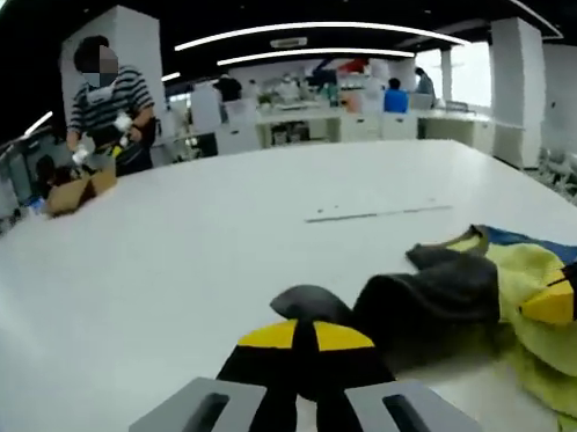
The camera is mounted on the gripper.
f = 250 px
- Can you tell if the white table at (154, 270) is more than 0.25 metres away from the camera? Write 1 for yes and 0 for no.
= 1
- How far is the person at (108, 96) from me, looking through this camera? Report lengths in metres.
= 0.893
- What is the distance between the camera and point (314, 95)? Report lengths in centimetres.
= 541.5
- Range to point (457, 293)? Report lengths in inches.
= 5.5
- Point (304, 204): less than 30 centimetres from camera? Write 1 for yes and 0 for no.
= 0
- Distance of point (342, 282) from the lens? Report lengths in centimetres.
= 28.5
